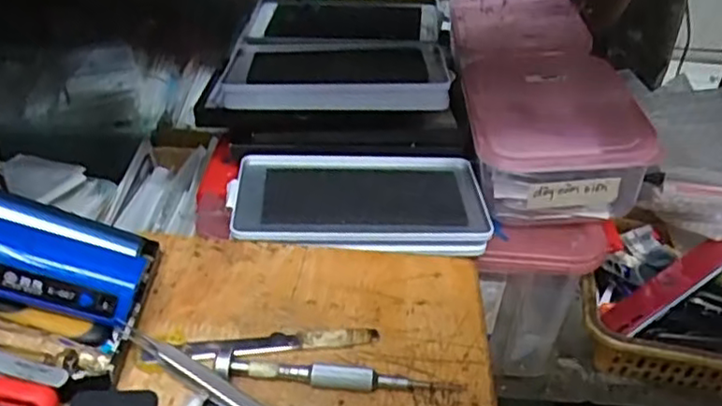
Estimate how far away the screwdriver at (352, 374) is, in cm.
33.3
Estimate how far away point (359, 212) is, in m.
0.485
